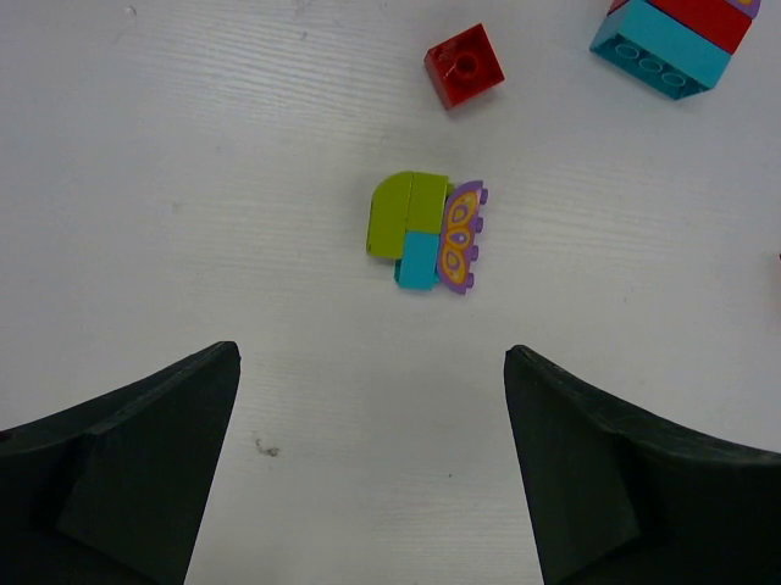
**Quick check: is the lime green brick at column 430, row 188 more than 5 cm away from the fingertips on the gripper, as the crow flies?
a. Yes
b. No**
a. Yes

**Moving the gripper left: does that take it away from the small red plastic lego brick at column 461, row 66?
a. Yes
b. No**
a. Yes

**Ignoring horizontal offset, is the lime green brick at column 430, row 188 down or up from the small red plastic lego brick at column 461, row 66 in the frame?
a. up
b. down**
b. down

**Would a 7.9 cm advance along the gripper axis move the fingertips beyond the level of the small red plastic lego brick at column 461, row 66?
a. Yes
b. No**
b. No

